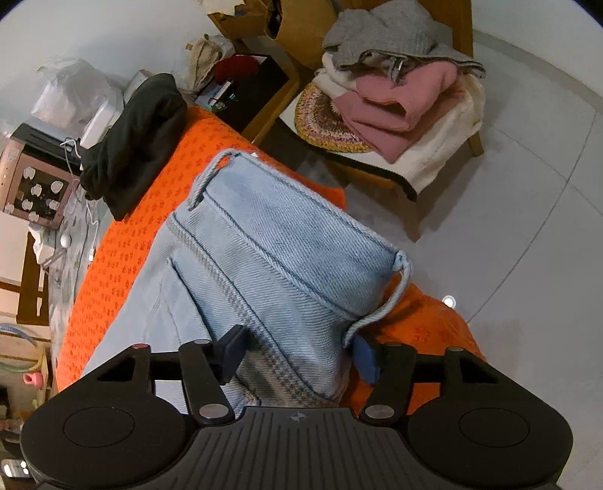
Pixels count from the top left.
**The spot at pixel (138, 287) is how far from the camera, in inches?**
9.9 inches

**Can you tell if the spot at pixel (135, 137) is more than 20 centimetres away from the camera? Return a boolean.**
True

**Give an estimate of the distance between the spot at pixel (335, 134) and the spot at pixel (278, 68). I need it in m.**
0.373 metres

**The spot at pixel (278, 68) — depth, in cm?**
73.5 centimetres

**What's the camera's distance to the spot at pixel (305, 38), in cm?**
53.9 centimetres

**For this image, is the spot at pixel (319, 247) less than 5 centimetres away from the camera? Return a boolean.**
False

